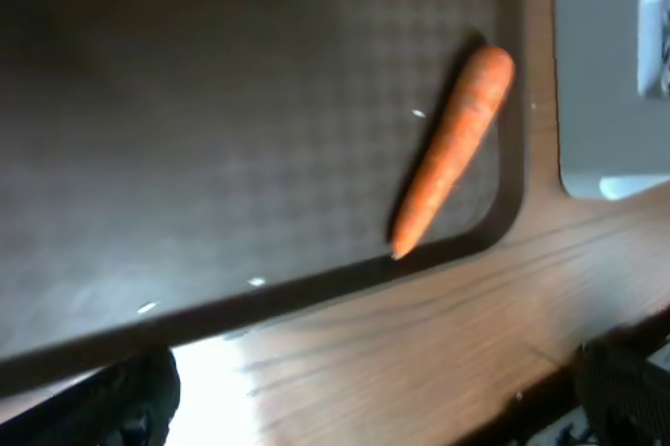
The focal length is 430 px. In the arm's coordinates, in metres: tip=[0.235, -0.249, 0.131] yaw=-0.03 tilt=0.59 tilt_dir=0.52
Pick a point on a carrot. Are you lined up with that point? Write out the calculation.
Carrot: pixel (483, 81)
Going straight down, the gripper lands at: (234, 241)
Error right in the image ~ 0.129 m
Error up in the image ~ 0.083 m
Image right, in the arm's axes = (cos(yaw), sin(yaw)) = (cos(-0.03), sin(-0.03)) = (1.000, -0.030)
Image up, in the arm's axes = (-sin(yaw), cos(yaw)) = (0.030, 1.000)
Move = error right * image right + error up * image up = 0.129 * (1.000, -0.030) + 0.083 * (0.030, 1.000) = (0.131, 0.079) m
Goal = tip + move = (0.235, -0.249) + (0.131, 0.079) = (0.366, -0.170) m
Distance to move = sqrt(0.131**2 + 0.079**2) = 0.153 m
Lined up (within 0.02 m)? 0.153 >= 0.02, so no
